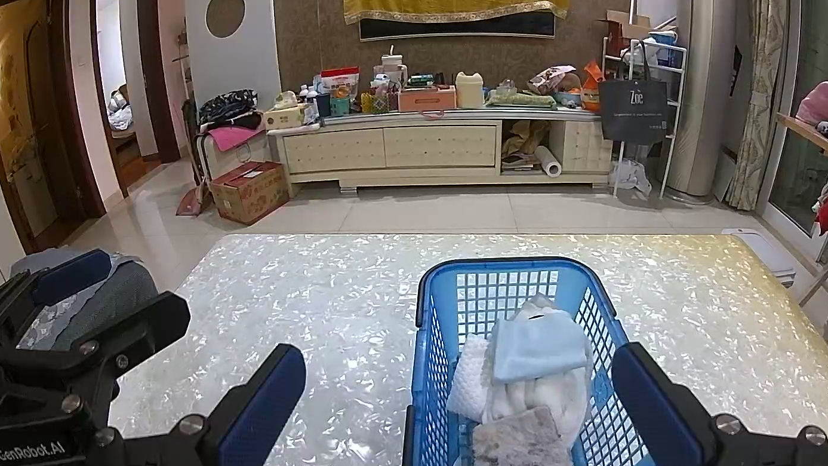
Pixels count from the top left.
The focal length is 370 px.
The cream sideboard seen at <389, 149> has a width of 331 mm.
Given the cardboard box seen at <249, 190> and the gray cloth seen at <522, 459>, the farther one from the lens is the cardboard box.
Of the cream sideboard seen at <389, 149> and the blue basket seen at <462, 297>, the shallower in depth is the blue basket.
